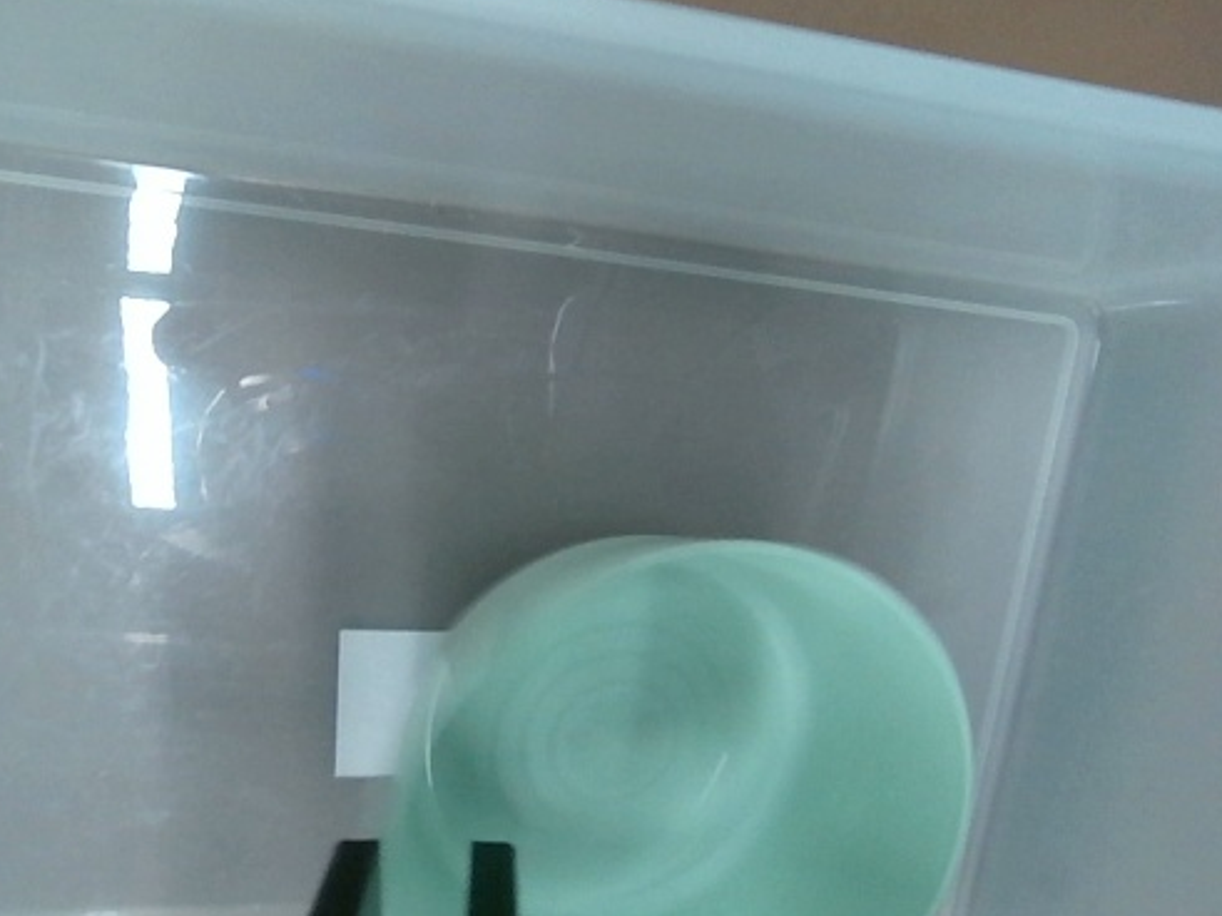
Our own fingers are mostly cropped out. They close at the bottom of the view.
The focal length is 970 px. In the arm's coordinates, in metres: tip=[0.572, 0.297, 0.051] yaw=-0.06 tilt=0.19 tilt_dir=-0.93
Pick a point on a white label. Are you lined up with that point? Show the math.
White label: pixel (384, 703)
Going straight down, the gripper lands at: (410, 772)
Gap right in the image ≈ -0.005 m
Gap up in the image ≈ 0.014 m
Image right, in the arm's axes = (cos(yaw), sin(yaw)) = (cos(-0.06), sin(-0.06)) = (0.998, -0.060)
Image up, in the arm's axes = (-sin(yaw), cos(yaw)) = (0.060, 0.998)
Move = gap right × image right + gap up × image up = -0.005 × (0.998, -0.060) + 0.014 × (0.060, 0.998) = (-0.004, 0.014) m
New position = tip + move = (0.572, 0.297) + (-0.004, 0.014) = (0.568, 0.311) m
Distance to move = √((-0.004)² + 0.014²) = 0.015 m
Lined up (within 0.02 m)? 0.015 < 0.02, so yes
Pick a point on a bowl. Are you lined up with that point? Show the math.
Bowl: pixel (727, 775)
Going straight down, the gripper lands at: (410, 772)
Gap right in the image ≈ 0.074 m
Gap up in the image ≈ -0.009 m
Image right, in the arm's axes = (cos(yaw), sin(yaw)) = (cos(-0.06), sin(-0.06)) = (0.998, -0.060)
Image up, in the arm's axes = (-sin(yaw), cos(yaw)) = (0.060, 0.998)
Move = gap right × image right + gap up × image up = 0.074 × (0.998, -0.060) + (-0.009) × (0.060, 0.998) = (0.073, -0.013) m
New position = tip + move = (0.572, 0.297) + (0.073, -0.013) = (0.645, 0.284) m
Distance to move = √(0.073² + (-0.013)²) = 0.074 m
Lined up (within 0.02 m)? 0.074 ≥ 0.02, so no
